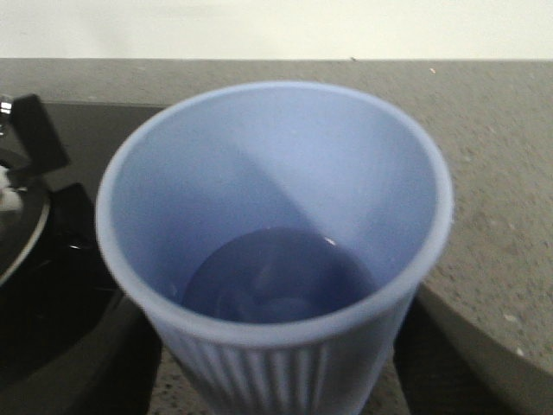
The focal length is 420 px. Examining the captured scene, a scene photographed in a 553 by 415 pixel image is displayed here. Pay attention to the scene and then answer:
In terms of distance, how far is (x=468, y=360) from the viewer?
81 millimetres

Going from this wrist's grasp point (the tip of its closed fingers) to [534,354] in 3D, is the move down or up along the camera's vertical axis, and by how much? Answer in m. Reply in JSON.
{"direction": "down", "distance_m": 0.034}

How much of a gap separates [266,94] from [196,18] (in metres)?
0.306

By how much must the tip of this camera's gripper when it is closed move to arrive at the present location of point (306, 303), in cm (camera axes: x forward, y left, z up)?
(3.6, -0.9, -0.6)

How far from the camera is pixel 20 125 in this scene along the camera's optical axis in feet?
0.805

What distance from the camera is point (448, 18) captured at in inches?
14.43

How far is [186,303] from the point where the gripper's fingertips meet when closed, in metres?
0.041

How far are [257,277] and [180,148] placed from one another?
57mm

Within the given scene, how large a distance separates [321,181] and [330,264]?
0.031 meters

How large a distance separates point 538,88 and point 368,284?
296mm

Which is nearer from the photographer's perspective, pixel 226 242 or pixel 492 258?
pixel 226 242

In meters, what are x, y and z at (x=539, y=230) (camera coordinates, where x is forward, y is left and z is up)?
(0.234, -0.142, -0.018)

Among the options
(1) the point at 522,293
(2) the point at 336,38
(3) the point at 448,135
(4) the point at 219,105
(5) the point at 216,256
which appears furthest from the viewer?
(2) the point at 336,38

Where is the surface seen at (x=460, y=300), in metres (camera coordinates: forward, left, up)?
(0.203, -0.086, -0.049)

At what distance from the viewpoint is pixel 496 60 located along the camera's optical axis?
0.384m

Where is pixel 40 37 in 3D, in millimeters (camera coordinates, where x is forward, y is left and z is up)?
(445, 250, 168)

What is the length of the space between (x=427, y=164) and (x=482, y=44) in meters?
0.331

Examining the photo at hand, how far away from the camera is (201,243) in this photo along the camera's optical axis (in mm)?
150

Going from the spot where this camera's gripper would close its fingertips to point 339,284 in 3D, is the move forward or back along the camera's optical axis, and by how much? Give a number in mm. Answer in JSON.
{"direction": "forward", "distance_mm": 34}

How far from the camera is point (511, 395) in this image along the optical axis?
71mm

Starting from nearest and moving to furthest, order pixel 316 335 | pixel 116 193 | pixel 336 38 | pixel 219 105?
pixel 316 335 → pixel 116 193 → pixel 219 105 → pixel 336 38

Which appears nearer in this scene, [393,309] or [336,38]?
[393,309]

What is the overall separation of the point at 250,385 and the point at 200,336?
2.1 cm

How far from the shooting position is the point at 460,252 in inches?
8.91

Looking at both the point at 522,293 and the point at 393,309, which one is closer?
the point at 393,309

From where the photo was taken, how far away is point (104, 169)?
0.979 feet

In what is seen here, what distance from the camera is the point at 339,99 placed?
132mm
